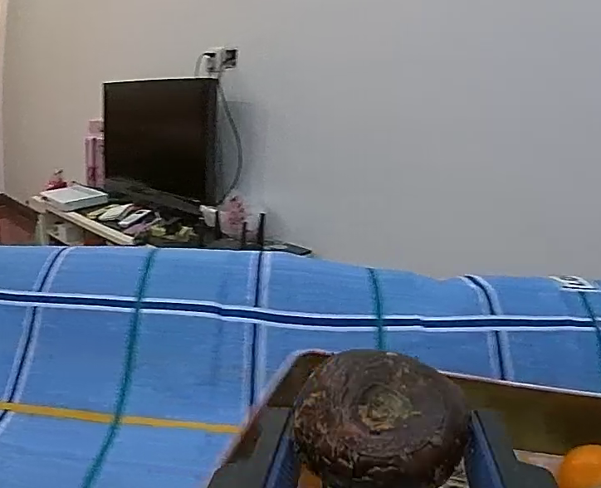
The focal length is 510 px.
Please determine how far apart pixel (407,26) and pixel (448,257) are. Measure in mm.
661 millimetres
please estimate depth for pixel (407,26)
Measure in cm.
Estimated at 131.0 centimetres.
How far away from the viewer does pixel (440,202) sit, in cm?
134.1 centimetres or so.
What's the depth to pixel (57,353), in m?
It's about 0.300 metres away.
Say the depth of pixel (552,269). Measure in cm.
Roughly 116.0 centimetres.
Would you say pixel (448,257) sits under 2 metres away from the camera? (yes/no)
yes
